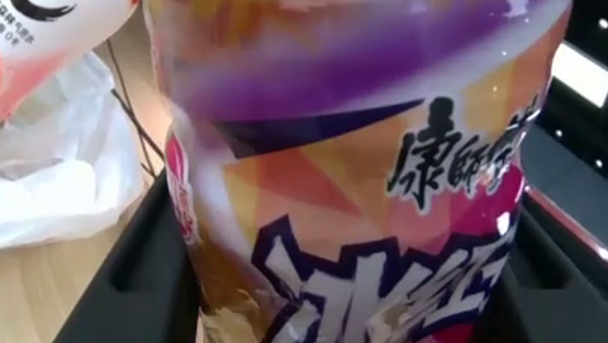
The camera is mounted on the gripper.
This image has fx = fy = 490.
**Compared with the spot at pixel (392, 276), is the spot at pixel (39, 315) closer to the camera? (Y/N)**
N

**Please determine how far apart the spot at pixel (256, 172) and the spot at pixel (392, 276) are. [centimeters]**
Straight line: 2.5 cm.

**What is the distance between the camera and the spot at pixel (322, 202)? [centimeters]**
Its depth is about 6.5 cm.

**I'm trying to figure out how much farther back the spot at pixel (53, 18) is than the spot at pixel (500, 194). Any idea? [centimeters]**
The gap is 19.7 cm.

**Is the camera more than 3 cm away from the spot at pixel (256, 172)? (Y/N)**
Y

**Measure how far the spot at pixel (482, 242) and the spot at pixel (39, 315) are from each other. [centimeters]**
Around 28.9 cm.

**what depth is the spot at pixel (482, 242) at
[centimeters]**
I'd say 7.3 cm.

